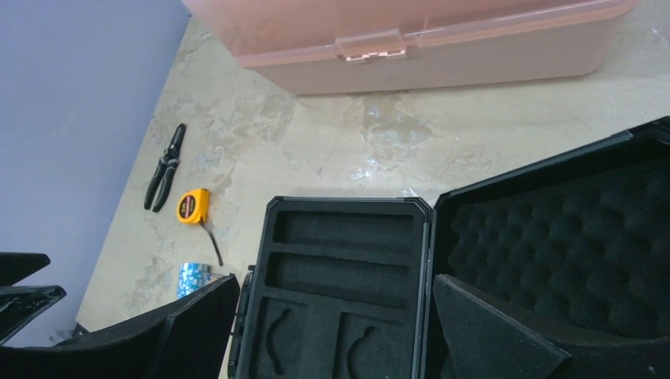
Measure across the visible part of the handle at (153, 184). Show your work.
Actual size ≈ 9.7 cm
Edges: (144, 208), (164, 160)
Apparent size = sqrt((164 - 144)^2 + (208 - 160)^2) = 52 px
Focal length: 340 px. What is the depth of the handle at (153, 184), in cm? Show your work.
Distance = focal length * actual size / apparent size = 340 * 9.7 / 52 = 63.4 cm
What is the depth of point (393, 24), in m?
0.319
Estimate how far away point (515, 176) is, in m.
0.233
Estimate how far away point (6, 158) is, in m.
0.575
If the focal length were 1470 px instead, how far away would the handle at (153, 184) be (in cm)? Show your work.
Distance = focal length * actual size / apparent size = 1470 * 9.7 / 52 = 274.2 cm
